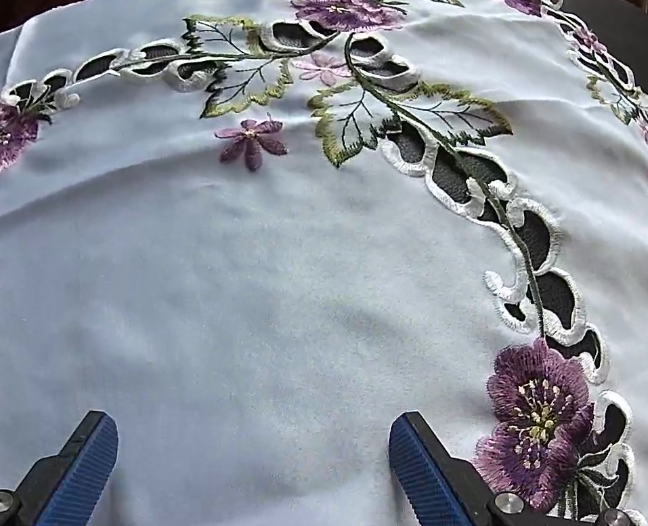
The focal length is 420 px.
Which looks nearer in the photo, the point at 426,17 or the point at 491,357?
the point at 491,357

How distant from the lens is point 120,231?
14.3 cm

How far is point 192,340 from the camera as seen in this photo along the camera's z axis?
127 mm

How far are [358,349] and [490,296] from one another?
0.171ft

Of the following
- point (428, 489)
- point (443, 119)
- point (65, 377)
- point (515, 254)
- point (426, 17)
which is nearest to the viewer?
point (428, 489)

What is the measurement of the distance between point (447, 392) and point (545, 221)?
8.5 centimetres

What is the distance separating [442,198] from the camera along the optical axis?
0.157 metres

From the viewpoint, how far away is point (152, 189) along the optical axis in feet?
0.496

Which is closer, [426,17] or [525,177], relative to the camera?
[525,177]

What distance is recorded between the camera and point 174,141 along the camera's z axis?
0.531 ft

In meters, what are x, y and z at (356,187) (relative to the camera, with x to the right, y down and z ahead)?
(0.013, -0.029, 0.157)

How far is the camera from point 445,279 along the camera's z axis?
142 millimetres

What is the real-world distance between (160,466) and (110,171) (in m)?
0.119

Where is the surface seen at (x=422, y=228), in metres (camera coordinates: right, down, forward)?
(0.036, -0.013, 0.151)

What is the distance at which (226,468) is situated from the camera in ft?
0.359

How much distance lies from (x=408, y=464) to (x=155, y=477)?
0.245ft

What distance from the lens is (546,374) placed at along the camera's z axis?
0.421ft

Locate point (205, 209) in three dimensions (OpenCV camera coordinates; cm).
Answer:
(-4.3, -2.0, 14.9)

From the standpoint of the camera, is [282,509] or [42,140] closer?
[282,509]

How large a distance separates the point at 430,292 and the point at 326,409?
0.053 meters

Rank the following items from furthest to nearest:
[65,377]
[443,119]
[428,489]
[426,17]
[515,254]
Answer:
[426,17] > [443,119] > [515,254] > [65,377] > [428,489]

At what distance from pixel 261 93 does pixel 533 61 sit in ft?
0.547

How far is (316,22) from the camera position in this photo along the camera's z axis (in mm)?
203
